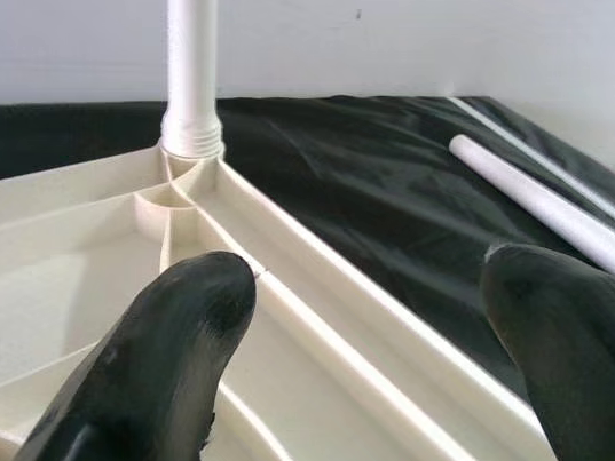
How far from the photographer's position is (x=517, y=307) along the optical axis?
0.277 ft

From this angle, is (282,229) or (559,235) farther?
(559,235)

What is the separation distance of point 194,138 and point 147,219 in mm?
72

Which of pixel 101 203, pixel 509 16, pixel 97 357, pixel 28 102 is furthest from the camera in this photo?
pixel 509 16

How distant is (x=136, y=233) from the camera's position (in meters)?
0.364

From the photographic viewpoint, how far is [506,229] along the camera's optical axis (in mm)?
536

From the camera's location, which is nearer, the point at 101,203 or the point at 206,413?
the point at 206,413

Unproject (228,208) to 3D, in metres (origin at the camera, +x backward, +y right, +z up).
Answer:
(-0.389, -0.065, 0.018)

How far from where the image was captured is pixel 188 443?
7.0 cm

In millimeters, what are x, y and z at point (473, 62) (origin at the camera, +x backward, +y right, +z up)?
(-822, 296, 299)

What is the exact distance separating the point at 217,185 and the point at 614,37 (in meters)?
0.843

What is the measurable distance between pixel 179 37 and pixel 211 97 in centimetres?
4.8

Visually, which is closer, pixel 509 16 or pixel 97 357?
pixel 97 357

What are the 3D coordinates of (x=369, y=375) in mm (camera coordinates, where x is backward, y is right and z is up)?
(-275, 37, -87)

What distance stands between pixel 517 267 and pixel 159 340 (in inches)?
2.54

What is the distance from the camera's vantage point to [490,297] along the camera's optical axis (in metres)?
0.095

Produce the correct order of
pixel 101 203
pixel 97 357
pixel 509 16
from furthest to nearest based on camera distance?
pixel 509 16, pixel 101 203, pixel 97 357

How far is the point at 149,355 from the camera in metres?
0.064

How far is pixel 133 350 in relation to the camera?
0.064 meters

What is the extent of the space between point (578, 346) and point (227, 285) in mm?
59

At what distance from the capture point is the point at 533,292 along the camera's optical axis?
0.260ft

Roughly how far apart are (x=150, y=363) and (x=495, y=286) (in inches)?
2.63

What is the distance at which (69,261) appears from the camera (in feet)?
1.076
